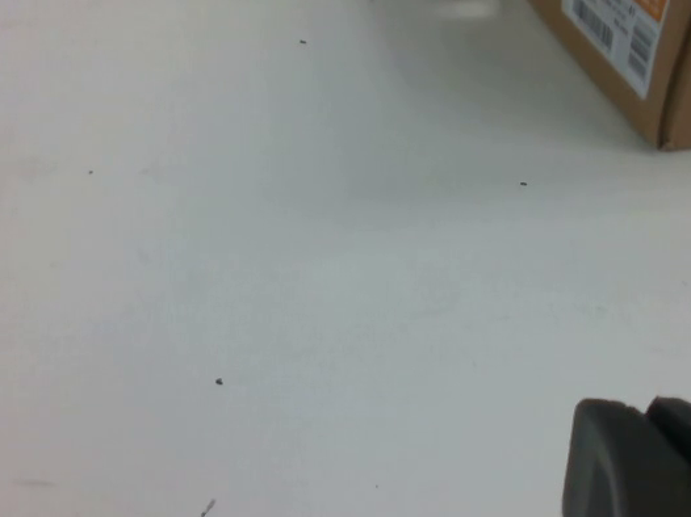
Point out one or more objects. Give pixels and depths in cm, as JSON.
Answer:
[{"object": "cardboard shoe box", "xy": [689, 45], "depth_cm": 34.4}, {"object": "white counter", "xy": [242, 294], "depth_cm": 31.8}]

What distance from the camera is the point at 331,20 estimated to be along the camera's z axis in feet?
1.667

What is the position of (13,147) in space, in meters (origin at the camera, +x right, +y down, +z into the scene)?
(-0.170, -0.057, 0.411)

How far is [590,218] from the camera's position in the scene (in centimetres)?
34.6

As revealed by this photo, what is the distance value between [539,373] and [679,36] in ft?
0.538

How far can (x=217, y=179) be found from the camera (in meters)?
0.381

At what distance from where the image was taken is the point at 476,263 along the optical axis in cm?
32.7

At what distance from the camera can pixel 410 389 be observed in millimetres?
277

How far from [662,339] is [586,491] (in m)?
0.217

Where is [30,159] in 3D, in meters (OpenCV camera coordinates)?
(-0.157, -0.050, 0.402)

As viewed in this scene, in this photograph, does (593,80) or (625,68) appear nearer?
(625,68)

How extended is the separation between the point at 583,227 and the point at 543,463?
0.125m

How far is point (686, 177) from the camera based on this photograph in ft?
1.197

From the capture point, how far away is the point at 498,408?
0.884 ft

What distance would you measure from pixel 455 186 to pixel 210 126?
13.5cm

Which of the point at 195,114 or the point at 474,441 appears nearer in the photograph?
the point at 474,441

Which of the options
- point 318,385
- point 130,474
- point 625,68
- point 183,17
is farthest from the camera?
point 183,17

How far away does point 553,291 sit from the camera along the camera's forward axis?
0.312 meters
